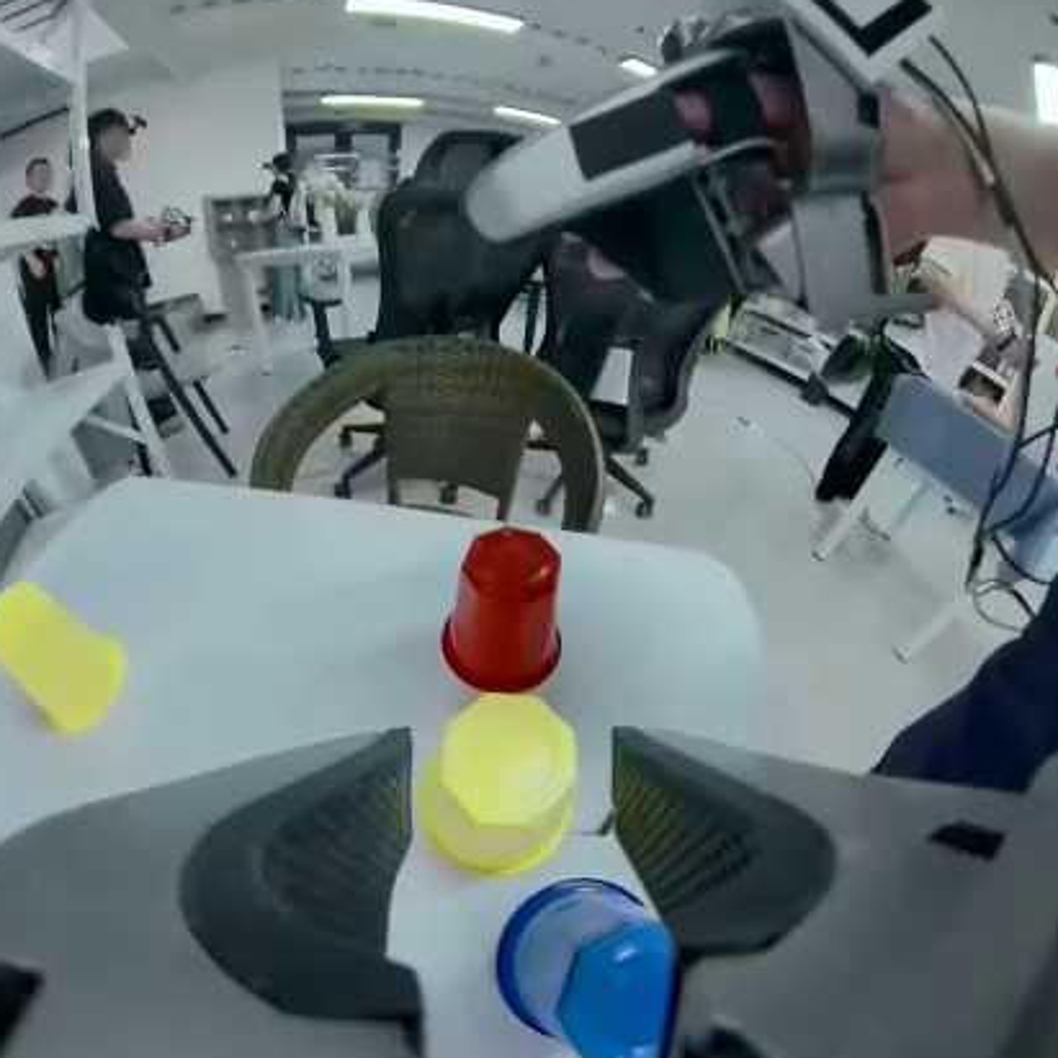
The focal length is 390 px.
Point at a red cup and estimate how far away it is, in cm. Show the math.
Location: (500, 639)
Endpoints: (454, 610), (554, 610)
Size in the image = 554 - 454 = 100 px
Physical size ≈ 4.9 cm
Depth = focal length · physical size / size in the image = 390 · 4.9 / 100 = 19.1 cm
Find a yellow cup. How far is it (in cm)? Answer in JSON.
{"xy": [500, 786], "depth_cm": 11.5}
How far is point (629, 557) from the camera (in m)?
0.297
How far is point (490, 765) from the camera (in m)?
0.119
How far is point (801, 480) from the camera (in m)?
1.847
